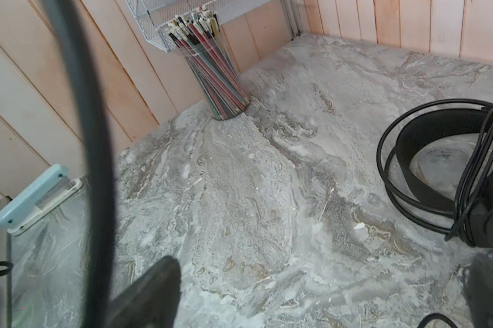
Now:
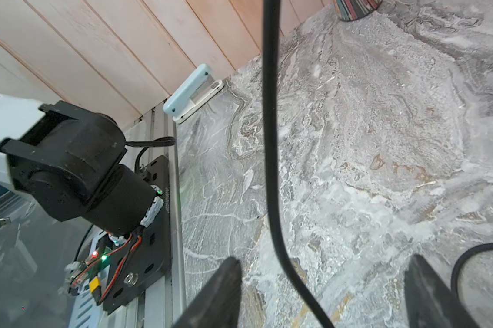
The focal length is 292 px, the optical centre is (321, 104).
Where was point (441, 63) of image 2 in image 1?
[285, 169]
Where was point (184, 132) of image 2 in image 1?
[22, 247]
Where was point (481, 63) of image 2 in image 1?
[311, 171]
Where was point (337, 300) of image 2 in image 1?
out of view
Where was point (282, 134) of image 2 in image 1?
[146, 242]
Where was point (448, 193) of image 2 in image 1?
[277, 286]
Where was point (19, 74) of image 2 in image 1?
out of view
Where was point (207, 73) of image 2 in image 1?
[61, 174]
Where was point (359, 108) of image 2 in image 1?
[220, 211]
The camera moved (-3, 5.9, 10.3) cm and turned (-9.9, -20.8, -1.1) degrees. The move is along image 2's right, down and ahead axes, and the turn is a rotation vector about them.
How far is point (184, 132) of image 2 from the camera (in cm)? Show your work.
In image 1: (22, 247)
Lens distortion: small, but non-square pixels can throw off triangulation
Estimated depth ≈ 48.6 cm
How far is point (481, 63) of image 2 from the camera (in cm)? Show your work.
In image 1: (311, 171)
Lens distortion: small
Without the rotation = (311, 171) rotated by (9.9, 20.8, 1.1) degrees = (419, 122)
Shift in x = 419 - 481 = -62 px
Pixels from centre = 419 - 321 = 98 px
Depth = (focal length · move right - pixels from centre · move ahead) / shift = (292 · (-3) - 98 · 10.3) / (-62) = (-876 - 1009.4) / (-62) = -1885.4 / (-62) = 30.4 cm
